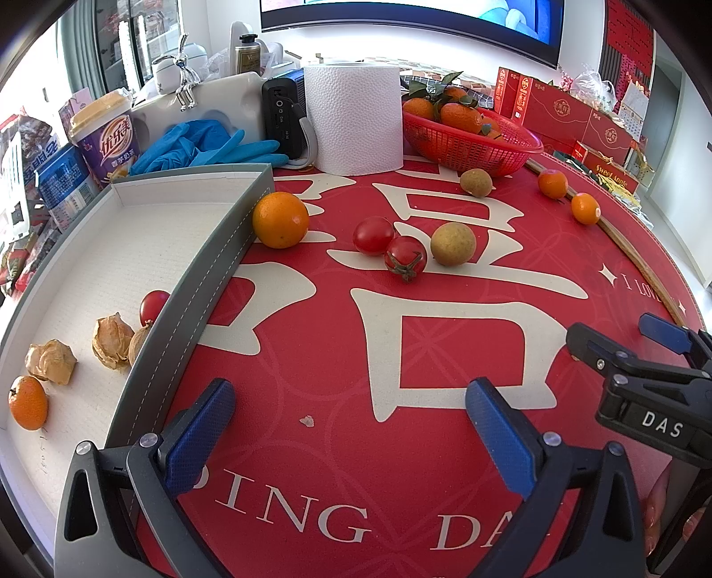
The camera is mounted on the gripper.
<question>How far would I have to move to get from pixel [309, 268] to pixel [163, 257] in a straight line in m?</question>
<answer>approximately 0.111 metres</answer>
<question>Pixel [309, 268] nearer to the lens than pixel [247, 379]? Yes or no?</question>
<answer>no</answer>
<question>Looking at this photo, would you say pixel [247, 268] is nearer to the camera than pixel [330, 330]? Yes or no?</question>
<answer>no</answer>
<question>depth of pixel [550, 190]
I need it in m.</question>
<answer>approximately 0.208 metres</answer>
